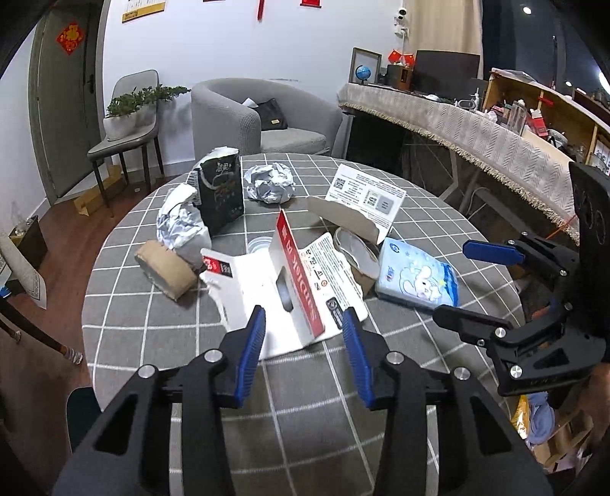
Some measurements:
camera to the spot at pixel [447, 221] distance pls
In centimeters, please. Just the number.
29.1
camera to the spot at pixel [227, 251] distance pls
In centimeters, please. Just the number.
20.0
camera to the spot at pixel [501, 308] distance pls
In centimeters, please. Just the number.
17.4
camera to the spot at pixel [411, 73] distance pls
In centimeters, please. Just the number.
119.8
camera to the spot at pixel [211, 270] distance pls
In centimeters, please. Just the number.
13.7
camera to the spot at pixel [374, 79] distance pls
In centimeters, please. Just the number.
134.1
